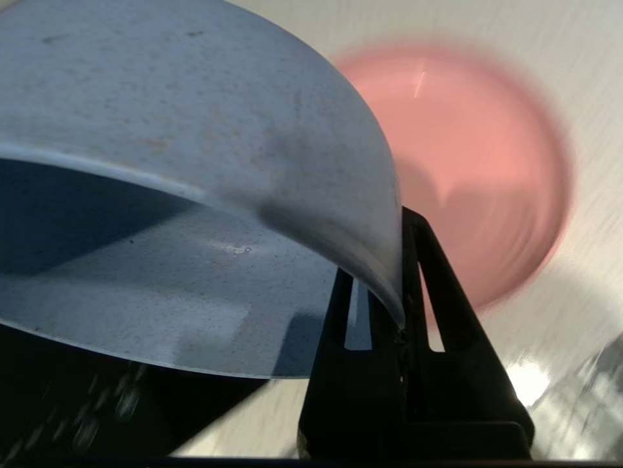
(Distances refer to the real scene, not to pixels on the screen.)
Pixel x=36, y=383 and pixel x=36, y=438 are 3 centimeters apart.
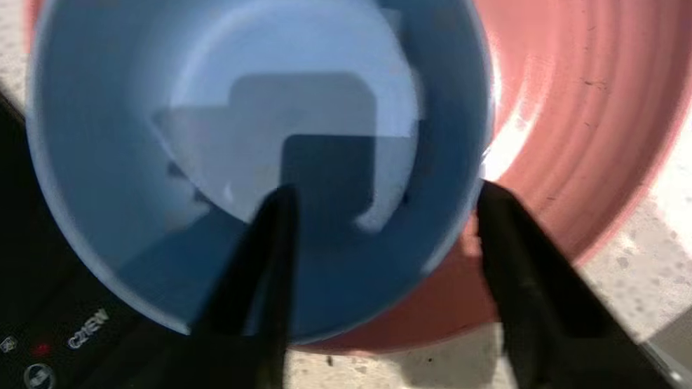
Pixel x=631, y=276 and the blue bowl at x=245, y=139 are 14 centimeters apart.
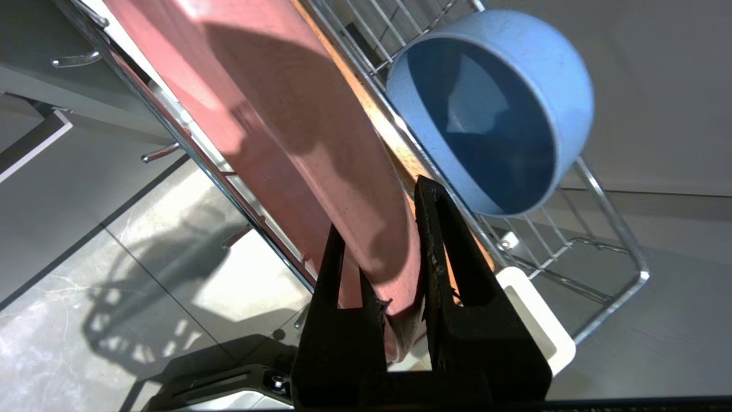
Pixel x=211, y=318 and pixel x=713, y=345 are 69 centimeters apart.
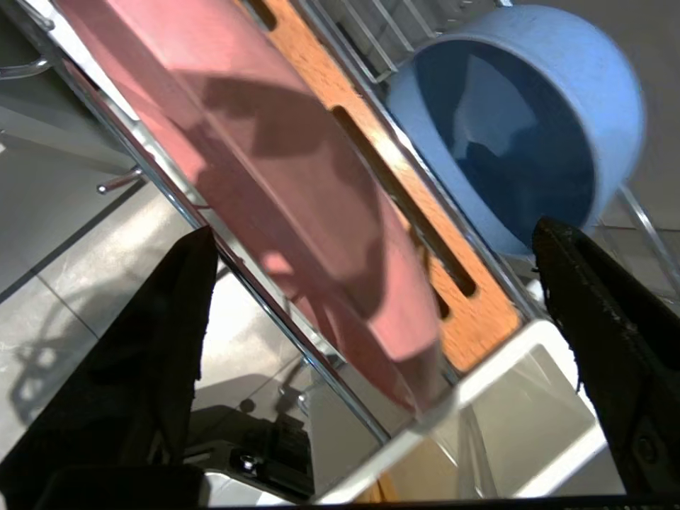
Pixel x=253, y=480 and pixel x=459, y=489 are 38 centimeters apart.
